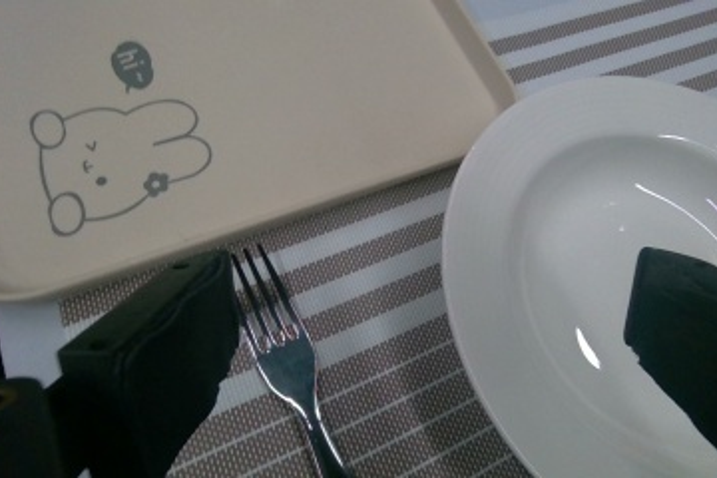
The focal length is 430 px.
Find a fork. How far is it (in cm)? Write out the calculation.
Location: (281, 345)
Opposite edges: (261, 374), (314, 357)
Span in pixels = sqrt((314 - 261)**2 + (374 - 357)**2) = 56 px
Real span ~ 2.2 cm
Depth = focal length * real span / span in pixels = 430 * 2.2 / 56 = 16.9 cm
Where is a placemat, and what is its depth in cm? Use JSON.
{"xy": [357, 253], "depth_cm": 20.3}
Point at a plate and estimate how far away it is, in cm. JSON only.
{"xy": [622, 164], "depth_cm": 21.9}
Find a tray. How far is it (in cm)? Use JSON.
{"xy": [184, 120], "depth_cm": 21.5}
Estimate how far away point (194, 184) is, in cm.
20.3
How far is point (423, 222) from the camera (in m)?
0.213
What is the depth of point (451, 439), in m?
0.177
